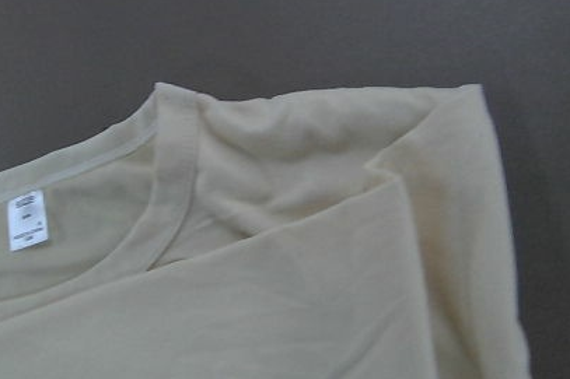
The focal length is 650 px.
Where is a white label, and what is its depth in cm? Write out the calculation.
Pixel: (23, 220)
Edge pixels: (23, 195), (29, 246)
Size in the image = sqrt((29 - 23)^2 + (246 - 195)^2) = 51 px
True size: about 2.5 cm
Distance = focal length * true size / size in the image = 650 * 2.5 / 51 = 31.9 cm
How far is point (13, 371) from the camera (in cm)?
29.8
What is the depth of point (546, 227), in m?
0.238
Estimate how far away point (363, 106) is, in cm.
26.5
